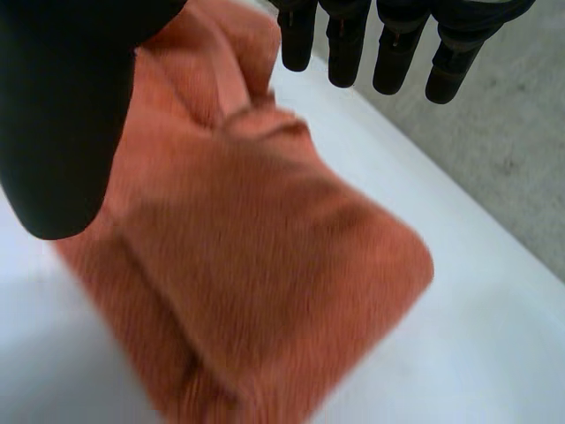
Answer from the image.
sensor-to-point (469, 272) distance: 35.1 centimetres
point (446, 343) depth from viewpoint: 24.1 centimetres
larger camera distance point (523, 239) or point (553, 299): point (523, 239)
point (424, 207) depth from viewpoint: 41.4 centimetres
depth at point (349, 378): 17.6 centimetres
